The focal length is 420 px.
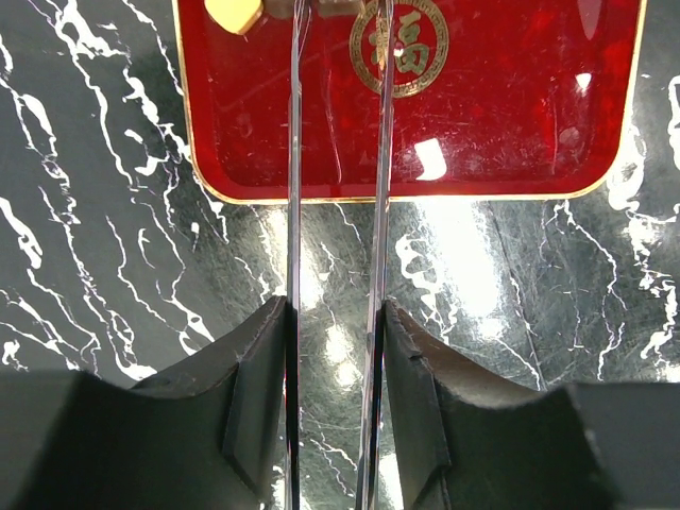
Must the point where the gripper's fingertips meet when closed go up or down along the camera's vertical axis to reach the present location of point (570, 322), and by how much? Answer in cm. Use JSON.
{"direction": "down", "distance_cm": 2.2}

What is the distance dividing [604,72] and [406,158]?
0.115 metres

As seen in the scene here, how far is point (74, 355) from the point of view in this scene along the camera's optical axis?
0.306 meters

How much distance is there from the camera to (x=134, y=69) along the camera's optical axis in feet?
0.819

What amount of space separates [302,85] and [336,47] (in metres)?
0.029

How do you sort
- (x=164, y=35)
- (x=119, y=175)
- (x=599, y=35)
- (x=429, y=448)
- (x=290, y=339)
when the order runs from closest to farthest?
(x=429, y=448) → (x=290, y=339) → (x=599, y=35) → (x=164, y=35) → (x=119, y=175)

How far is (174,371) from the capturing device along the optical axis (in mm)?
84

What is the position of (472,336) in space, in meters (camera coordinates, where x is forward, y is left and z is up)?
(0.275, -0.087, -0.052)

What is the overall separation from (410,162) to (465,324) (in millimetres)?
112

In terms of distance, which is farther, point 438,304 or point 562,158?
point 438,304

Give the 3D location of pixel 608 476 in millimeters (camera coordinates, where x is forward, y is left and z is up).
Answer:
(33, -22, -18)

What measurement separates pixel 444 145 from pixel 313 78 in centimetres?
8.6

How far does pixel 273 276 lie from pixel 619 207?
219 millimetres

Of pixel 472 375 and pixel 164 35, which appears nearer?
pixel 472 375

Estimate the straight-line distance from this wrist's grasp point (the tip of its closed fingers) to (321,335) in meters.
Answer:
0.140

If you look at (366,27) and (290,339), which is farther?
(366,27)

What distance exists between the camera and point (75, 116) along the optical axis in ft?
0.853

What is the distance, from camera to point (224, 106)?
0.815ft

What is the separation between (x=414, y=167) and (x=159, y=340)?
214 mm

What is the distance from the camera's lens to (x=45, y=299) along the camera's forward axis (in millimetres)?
296

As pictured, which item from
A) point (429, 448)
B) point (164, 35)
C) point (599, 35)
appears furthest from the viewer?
point (164, 35)

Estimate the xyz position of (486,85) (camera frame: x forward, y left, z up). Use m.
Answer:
(0.233, -0.082, 0.098)

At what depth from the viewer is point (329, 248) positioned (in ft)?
0.880

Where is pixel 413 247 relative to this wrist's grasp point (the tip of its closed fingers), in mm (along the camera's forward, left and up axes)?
(114, -48, 27)

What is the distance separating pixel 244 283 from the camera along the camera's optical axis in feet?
0.917

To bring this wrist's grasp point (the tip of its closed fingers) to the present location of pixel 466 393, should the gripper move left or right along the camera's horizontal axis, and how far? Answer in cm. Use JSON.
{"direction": "right", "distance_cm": 2.3}

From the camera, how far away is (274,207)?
10.42 inches
